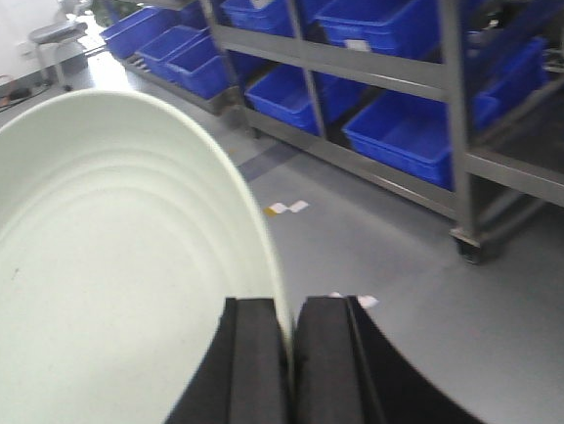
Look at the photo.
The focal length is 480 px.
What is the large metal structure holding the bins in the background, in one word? Shelving
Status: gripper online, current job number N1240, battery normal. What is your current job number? N1240
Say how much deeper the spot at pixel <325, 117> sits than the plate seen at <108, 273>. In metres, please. 1.62
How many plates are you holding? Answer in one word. One
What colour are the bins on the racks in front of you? Blue
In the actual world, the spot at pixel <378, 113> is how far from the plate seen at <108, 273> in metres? 1.62
